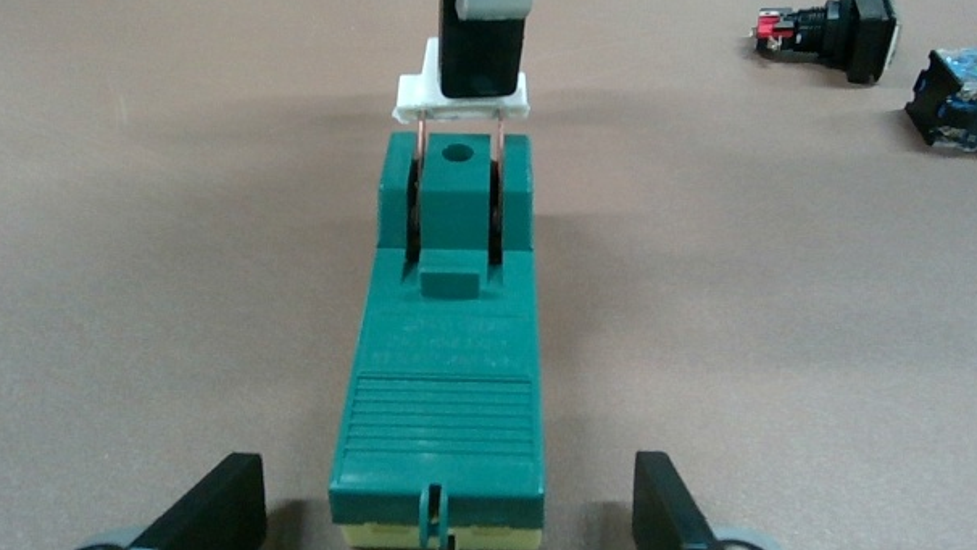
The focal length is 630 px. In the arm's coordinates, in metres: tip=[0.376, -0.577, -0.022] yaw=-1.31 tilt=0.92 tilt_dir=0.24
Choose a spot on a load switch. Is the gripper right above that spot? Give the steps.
Load switch: at (444, 358)
Where the gripper would land: (449, 486)
Error right in the picture ~ 0.000 m
Error up in the picture ~ 0.010 m
Picture right, in the arm's axes = (cos(yaw), sin(yaw)) = (cos(-1.31), sin(-1.31)) = (0.258, -0.966)
Picture up, in the arm's axes = (-sin(yaw), cos(yaw)) = (0.966, 0.258)
Move = error right * picture right + error up * picture up = 0.000 * (0.258, -0.966) + 0.010 * (0.966, 0.258) = (0.010, 0.003) m
New position = tip + move = (0.376, -0.577) + (0.010, 0.003) = (0.386, -0.574) m
Length of the move = sqrt(0.010**2 + 0.003**2) = 0.010 m
Lined up (within 0.02 m)? 0.010 < 0.02, so yes
